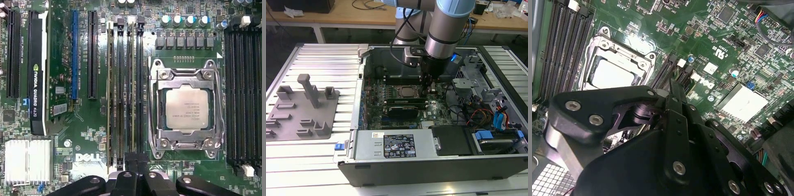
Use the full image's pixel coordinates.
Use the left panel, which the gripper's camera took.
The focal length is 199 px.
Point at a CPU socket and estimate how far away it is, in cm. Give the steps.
Pixel: (186, 107)
Endpoints: (186, 68), (186, 150)
Apparent span = 150 - 68 = 82 px
Real span ~ 8.3 cm
Depth = focal length * real span / apparent span = 199 * 8.3 / 82 = 20.1 cm
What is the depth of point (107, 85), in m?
0.195
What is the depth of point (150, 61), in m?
0.208
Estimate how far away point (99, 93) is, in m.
0.205
